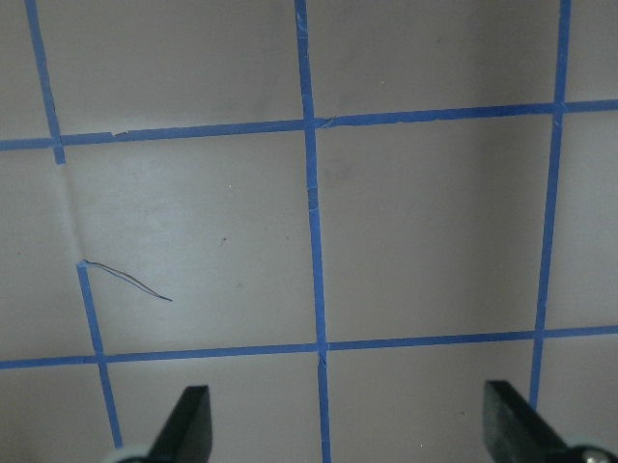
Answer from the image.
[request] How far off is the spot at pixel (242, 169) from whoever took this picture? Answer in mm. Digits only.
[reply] 443
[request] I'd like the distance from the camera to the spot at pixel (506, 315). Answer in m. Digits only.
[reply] 0.49
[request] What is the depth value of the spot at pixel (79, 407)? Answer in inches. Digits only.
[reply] 20
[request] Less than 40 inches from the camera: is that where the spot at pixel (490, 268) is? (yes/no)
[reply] yes
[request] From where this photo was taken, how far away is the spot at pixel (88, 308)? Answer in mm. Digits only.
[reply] 482
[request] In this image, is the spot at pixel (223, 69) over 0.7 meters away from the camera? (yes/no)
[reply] no
